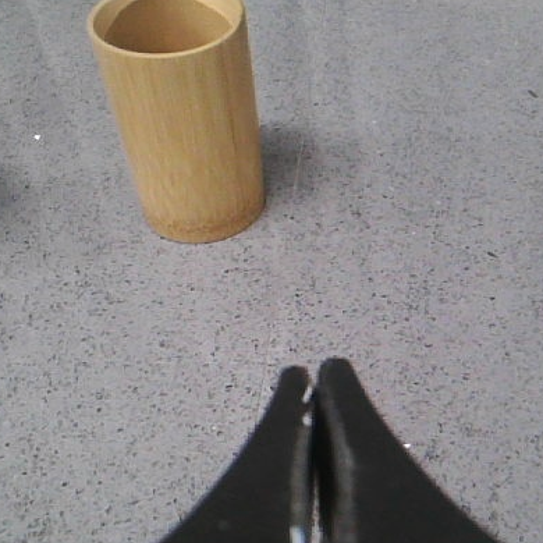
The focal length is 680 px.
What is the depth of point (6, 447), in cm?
32.2
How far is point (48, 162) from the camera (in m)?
0.472
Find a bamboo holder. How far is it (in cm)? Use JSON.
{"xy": [169, 38], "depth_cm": 39.5}
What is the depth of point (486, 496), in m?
0.300
